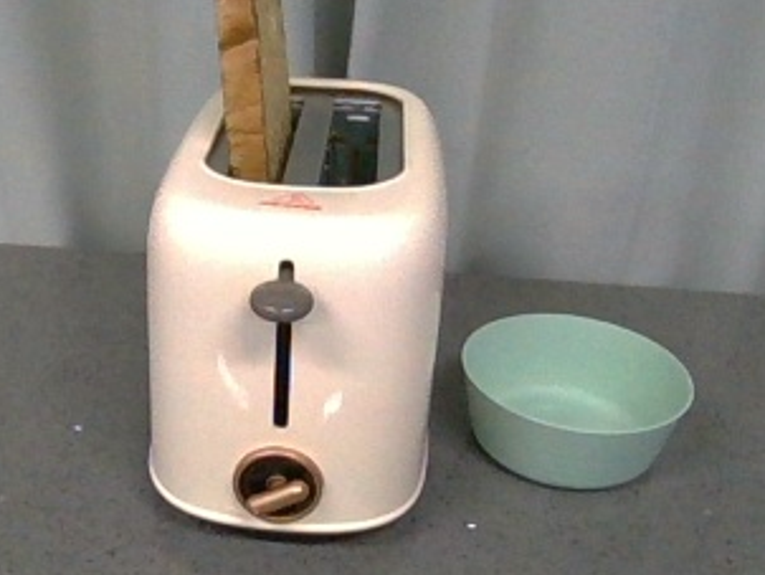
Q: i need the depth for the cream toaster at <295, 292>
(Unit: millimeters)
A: 384 mm
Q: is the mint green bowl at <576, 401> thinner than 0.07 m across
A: no
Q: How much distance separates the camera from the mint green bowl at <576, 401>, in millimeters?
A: 585 mm
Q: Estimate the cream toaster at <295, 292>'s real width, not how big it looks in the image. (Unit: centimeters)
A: 12.2 cm
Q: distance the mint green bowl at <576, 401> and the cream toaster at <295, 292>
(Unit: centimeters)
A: 26.6 cm
